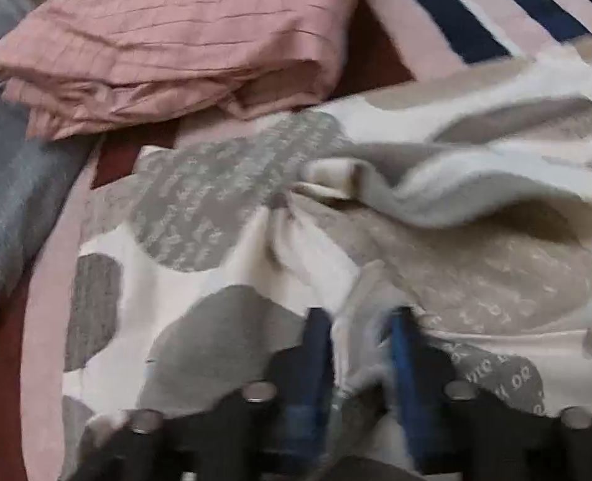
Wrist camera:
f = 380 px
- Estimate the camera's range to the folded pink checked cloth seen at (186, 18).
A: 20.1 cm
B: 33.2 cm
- A
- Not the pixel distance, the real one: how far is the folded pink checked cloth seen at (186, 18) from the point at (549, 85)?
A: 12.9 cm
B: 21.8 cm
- B
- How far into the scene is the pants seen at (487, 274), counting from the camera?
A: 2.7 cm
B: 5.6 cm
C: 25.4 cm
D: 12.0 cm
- D
